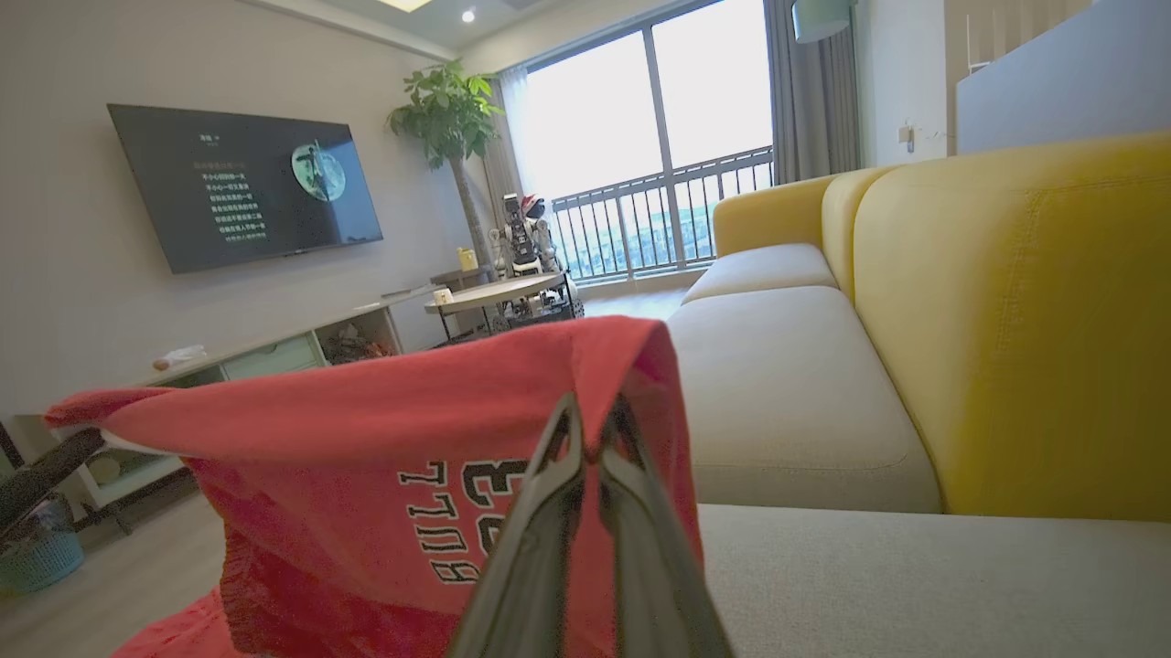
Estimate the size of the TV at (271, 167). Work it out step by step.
Actual span ≈ 104.6 cm
Opposite edges: (140, 190), (357, 153)
Span in pixels = √((357 − 140)² + (190 − 153)²) = 220 px
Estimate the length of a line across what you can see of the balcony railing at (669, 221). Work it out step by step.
Actual span ≈ 72.5 cm
Opposite edges: (658, 173), (681, 268)
Span in pixels = √((681 − 658)² + (268 − 173)²) = 98 px
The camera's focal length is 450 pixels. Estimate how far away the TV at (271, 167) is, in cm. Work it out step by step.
Depth = focal length × actual span ÷ span in pixels = 450 × 104.6 ÷ 220 = 214.0 cm
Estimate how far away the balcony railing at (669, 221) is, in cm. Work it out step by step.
Depth = focal length × actual span ÷ span in pixels = 450 × 72.5 ÷ 98 = 332.9 cm
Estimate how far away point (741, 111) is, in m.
3.03
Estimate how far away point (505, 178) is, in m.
3.67
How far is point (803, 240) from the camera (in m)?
2.24
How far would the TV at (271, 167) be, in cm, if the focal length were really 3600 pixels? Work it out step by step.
Depth = focal length × actual span ÷ span in pixels = 3600 × 104.6 ÷ 220 = 1711.6 cm
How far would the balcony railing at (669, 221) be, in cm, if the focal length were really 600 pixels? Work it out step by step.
Depth = focal length × actual span ÷ span in pixels = 600 × 72.5 ÷ 98 = 443.9 cm
